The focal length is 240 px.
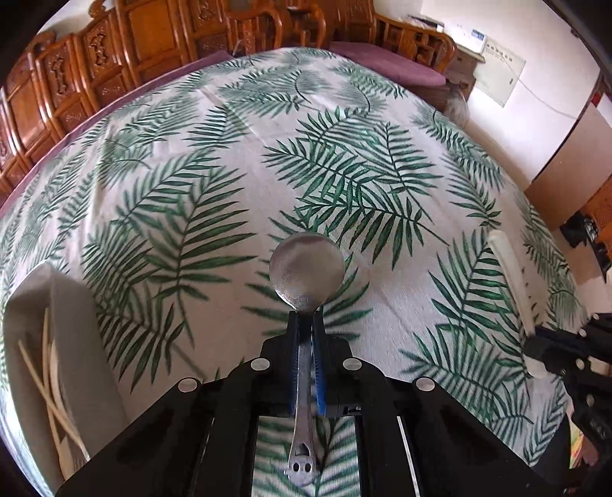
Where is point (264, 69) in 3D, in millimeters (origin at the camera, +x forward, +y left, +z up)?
(314, 73, 341)

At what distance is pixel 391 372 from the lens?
0.128 metres

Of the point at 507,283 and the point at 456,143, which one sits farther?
the point at 456,143

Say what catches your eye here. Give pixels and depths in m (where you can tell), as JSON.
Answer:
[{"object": "grey utensil holder", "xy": [69, 344]}, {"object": "metal spoon", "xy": [307, 272], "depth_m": 0.134}]

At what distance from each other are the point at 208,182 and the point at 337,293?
0.143 metres

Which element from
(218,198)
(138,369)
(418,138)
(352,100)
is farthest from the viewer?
(352,100)

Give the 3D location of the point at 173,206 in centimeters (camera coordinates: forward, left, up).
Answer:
(17.4, 11.3, 4.6)

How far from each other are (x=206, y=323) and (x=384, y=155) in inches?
8.57

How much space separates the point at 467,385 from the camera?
12.1 cm

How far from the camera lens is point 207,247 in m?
0.159

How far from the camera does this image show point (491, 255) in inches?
6.57

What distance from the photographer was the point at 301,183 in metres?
0.188

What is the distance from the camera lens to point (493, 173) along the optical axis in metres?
0.225

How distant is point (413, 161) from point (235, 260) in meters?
0.197

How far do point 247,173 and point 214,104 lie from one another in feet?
0.549

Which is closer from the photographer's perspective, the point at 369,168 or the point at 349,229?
the point at 349,229

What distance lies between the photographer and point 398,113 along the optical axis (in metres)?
0.258

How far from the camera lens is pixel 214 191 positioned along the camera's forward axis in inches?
7.11
